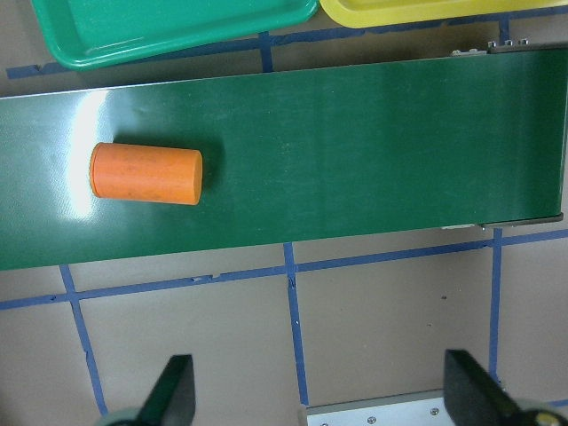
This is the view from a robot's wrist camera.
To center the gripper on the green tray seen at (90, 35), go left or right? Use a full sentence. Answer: With respect to the fingers, the green tray seen at (90, 35) is located on the left.
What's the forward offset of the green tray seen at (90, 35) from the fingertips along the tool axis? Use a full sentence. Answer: In the gripper's forward direction, the gap from the tips to the green tray seen at (90, 35) measures 9.8 in.
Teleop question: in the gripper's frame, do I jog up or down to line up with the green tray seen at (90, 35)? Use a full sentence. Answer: In the tool frame, the vertical direction toward the green tray seen at (90, 35) is up.
